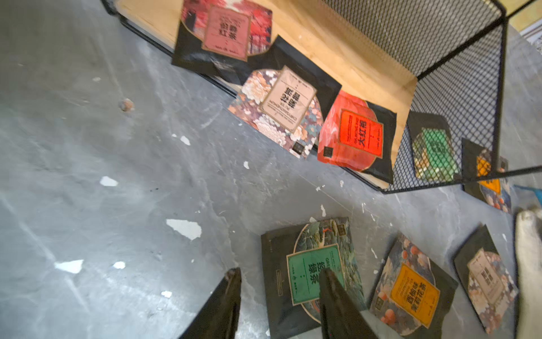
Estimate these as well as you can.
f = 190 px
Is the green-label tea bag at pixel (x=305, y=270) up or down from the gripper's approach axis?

down

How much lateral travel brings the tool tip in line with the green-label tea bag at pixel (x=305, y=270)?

2.4 cm to the right

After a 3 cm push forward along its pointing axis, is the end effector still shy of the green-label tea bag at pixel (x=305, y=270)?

yes

